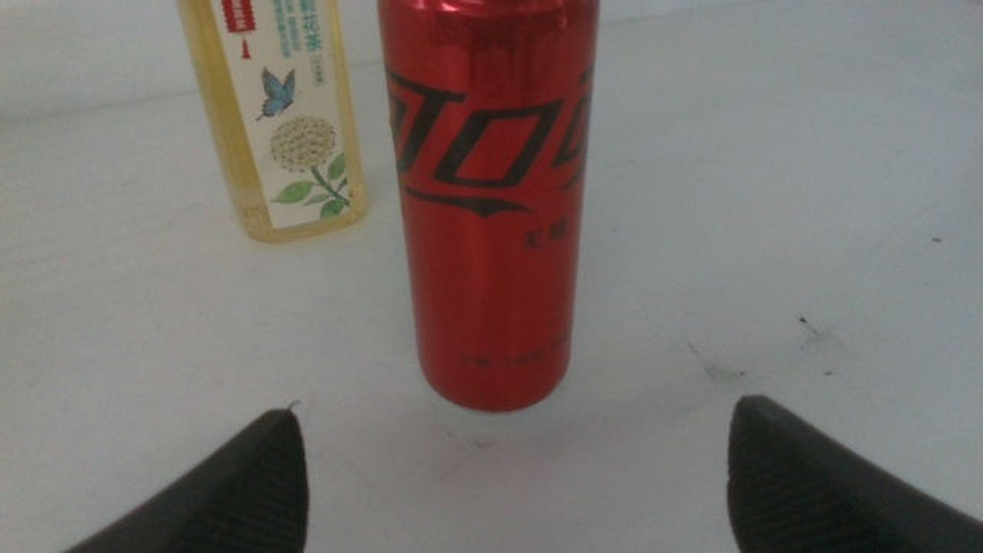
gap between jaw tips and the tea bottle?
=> Approx. 9 inches.
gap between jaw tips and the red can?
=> Approx. 3 inches.
